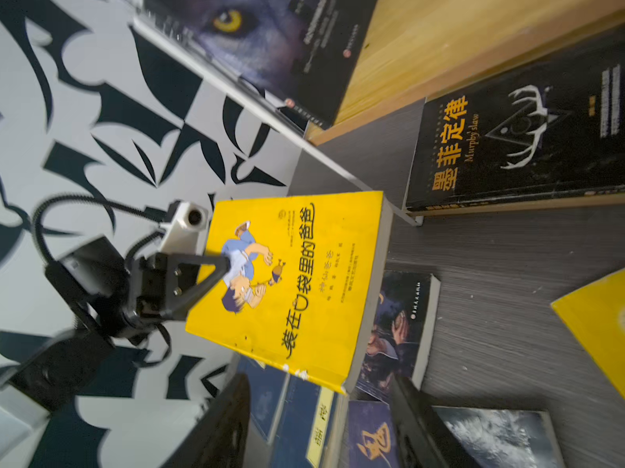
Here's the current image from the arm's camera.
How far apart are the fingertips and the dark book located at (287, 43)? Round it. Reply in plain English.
The gap is 0.23 metres.
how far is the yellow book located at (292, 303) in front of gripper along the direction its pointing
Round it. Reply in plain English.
0.12 metres or so.
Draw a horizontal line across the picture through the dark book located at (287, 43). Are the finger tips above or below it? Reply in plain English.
The finger tips appear below the dark book located at (287, 43) in the picture.
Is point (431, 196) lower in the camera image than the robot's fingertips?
No.
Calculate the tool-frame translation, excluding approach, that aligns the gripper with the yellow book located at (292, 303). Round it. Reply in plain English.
The gripper should go 0.02 metres to the left and 0.06 metres down.
